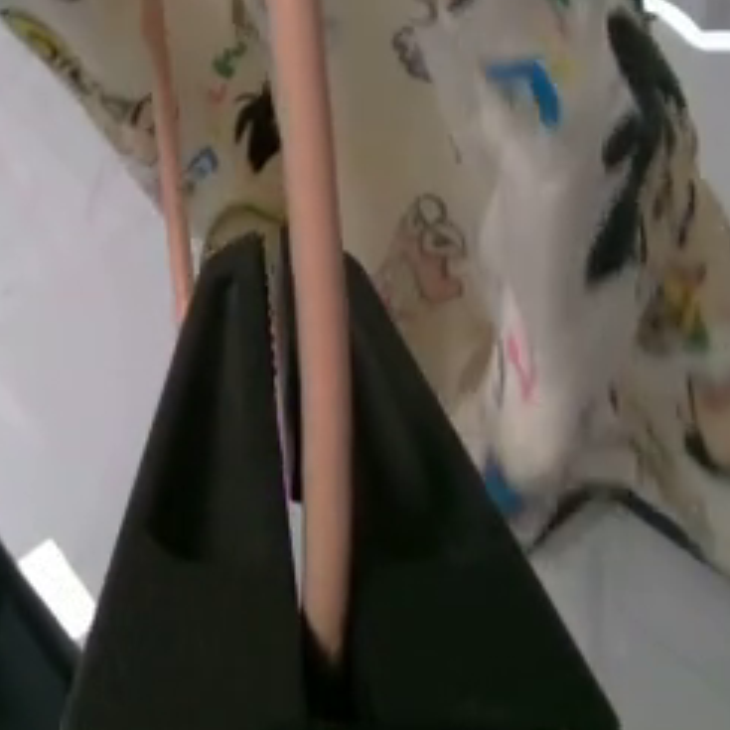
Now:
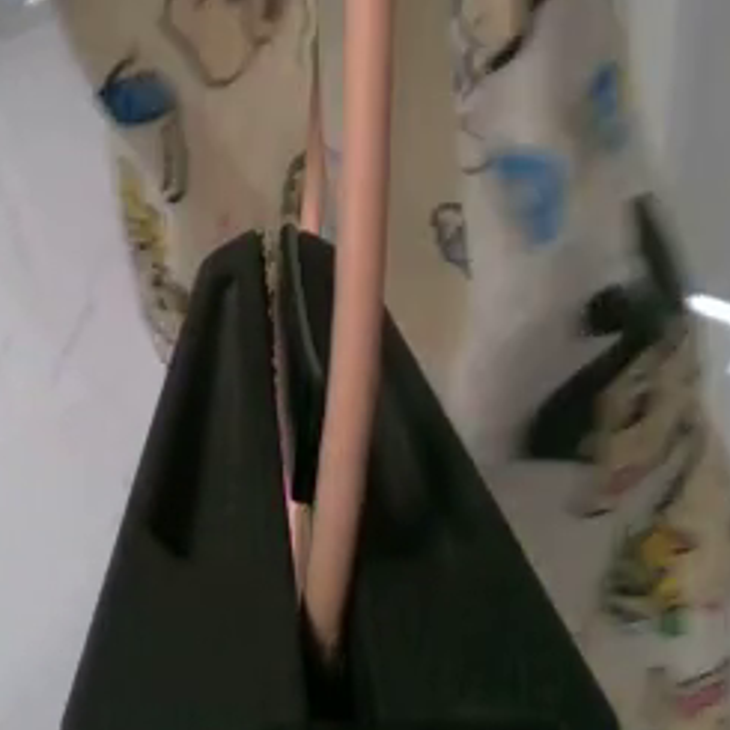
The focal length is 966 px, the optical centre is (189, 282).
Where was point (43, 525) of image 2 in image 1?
[98, 361]
